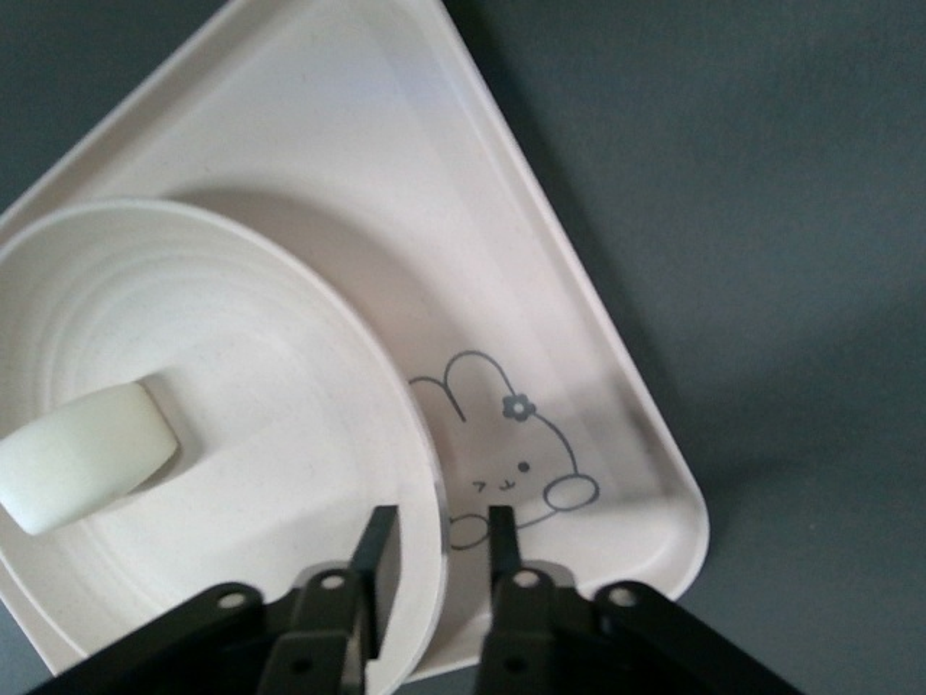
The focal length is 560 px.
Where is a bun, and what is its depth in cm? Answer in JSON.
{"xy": [81, 456], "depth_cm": 19.0}
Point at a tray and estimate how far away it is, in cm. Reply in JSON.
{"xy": [479, 217], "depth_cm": 16.6}
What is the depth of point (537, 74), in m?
0.15
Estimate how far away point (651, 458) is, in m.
0.17
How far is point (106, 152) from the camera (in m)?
0.20
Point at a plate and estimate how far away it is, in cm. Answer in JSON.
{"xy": [262, 362], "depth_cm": 19.8}
